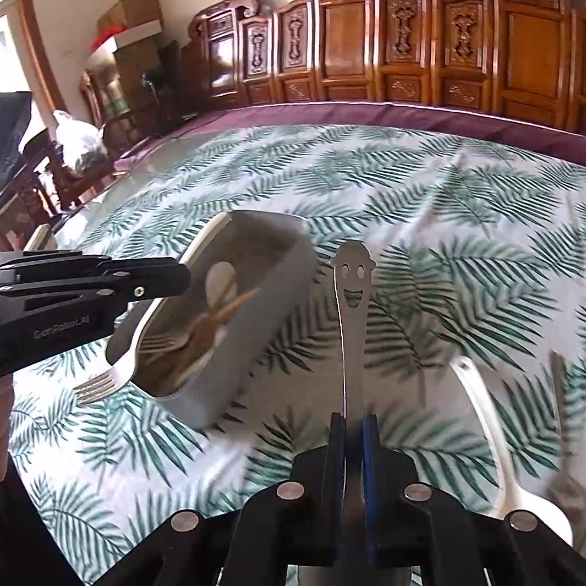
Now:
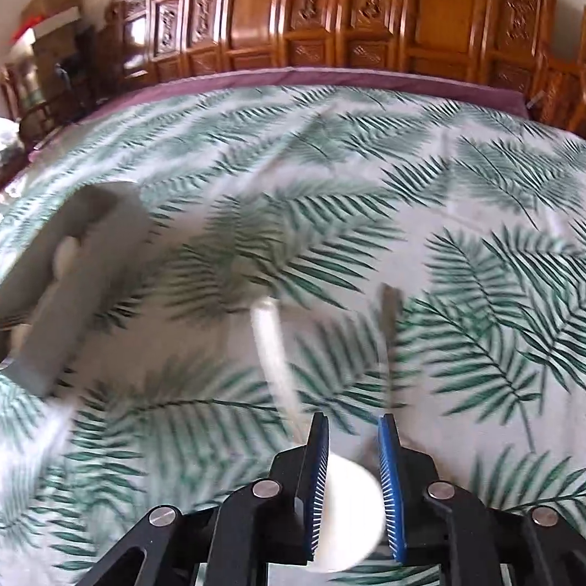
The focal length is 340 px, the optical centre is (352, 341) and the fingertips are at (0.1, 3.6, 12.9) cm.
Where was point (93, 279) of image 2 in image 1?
[269, 313]
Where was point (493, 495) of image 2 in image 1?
out of view
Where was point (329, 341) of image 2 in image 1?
[515, 399]
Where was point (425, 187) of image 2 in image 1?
[565, 257]
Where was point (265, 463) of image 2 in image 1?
[470, 500]
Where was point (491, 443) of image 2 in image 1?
out of view
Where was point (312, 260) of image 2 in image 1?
[492, 324]
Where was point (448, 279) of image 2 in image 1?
out of view
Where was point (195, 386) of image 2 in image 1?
[399, 434]
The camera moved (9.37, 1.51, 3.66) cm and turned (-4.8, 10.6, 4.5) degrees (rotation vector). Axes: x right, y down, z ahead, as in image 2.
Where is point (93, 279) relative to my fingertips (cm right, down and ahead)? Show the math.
Match in image 1: (269, 313)
Lens distortion: too large to triangulate
Estimated depth ≈ 21.7 cm
Right of the camera ≈ -21.5 cm
Down from the camera ≈ -5.2 cm
Offset = (right, down, depth) - fingertips = (-21.5, -5.2, 21.7) - (0.1, 3.6, 12.9) = (-21.6, -8.8, 8.8) cm
Is that point where the fingertips would close? no
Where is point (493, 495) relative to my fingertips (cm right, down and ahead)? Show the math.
Match in image 1: out of view, so can't triangulate
Estimated depth ≈ 16.4 cm
Right of the camera ≈ 7.9 cm
Down from the camera ≈ 8.6 cm
Offset = (right, down, depth) - fingertips = (7.9, 8.6, 16.4) - (0.1, 3.6, 12.9) = (7.8, 5.0, 3.5) cm
Is that point where the fingertips would close? no
